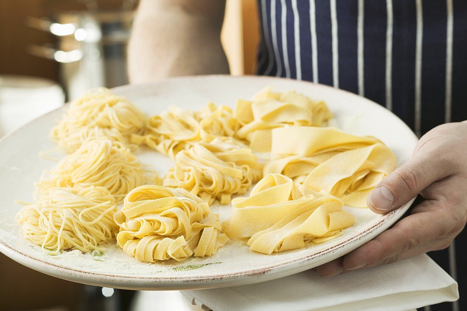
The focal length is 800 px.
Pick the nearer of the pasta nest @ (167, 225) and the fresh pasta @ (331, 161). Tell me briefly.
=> It looks like the pasta nest is nearer.
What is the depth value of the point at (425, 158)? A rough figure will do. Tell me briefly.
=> The point at (425, 158) sits about 642 mm away.
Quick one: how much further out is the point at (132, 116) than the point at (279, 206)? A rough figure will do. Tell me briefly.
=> Estimated 172 mm.
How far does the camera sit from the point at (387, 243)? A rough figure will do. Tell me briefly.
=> Approximately 608 mm.
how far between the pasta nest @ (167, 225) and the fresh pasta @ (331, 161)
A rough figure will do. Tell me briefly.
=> 180 mm or so.
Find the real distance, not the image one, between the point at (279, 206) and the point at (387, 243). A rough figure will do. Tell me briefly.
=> Approximately 92 mm.
